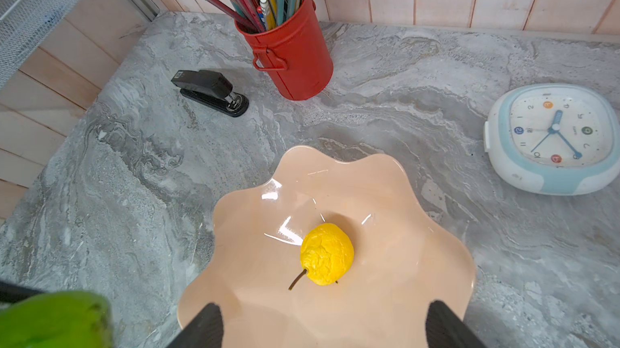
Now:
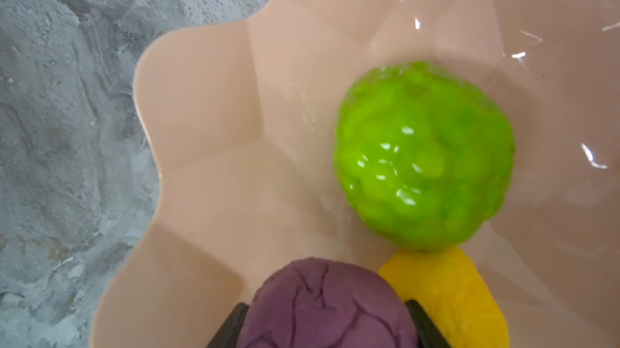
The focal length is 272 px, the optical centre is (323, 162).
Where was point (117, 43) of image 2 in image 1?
[182, 213]
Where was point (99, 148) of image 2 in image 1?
[171, 267]
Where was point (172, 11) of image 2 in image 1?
[206, 193]
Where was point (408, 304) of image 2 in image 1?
on the gripper
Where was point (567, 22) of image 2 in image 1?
[348, 177]
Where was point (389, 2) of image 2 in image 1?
[284, 180]
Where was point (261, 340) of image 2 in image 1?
moved
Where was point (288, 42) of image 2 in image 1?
[245, 205]
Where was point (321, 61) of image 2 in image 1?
[261, 209]
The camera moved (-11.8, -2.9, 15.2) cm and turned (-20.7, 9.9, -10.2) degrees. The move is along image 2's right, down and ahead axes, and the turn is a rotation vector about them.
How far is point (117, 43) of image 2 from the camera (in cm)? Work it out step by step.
Same point in image 1: (182, 213)
Lens distortion: small, but non-square pixels can throw off triangulation
Depth by eye ≈ 18.2 cm
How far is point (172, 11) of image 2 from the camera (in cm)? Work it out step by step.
Same point in image 1: (206, 193)
Lens distortion: small, but non-square pixels can throw off triangulation
Depth by eye ≈ 18.1 cm
